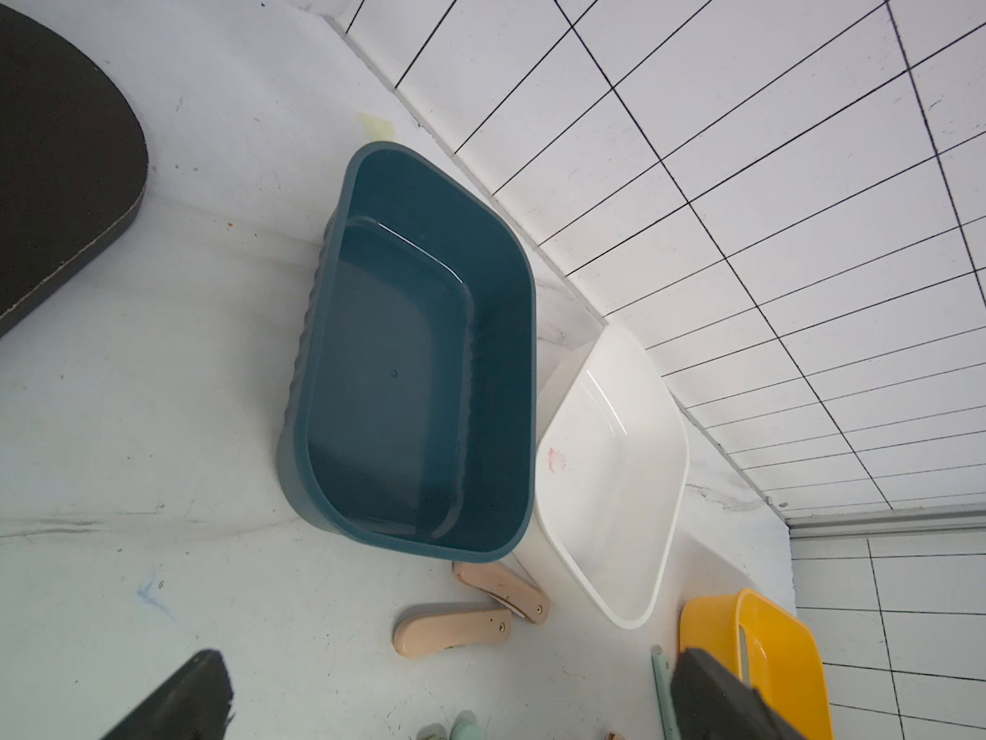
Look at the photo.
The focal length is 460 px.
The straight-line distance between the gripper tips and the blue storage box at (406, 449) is 232 millimetres.
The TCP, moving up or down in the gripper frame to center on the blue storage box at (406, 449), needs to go 82 millimetres down.
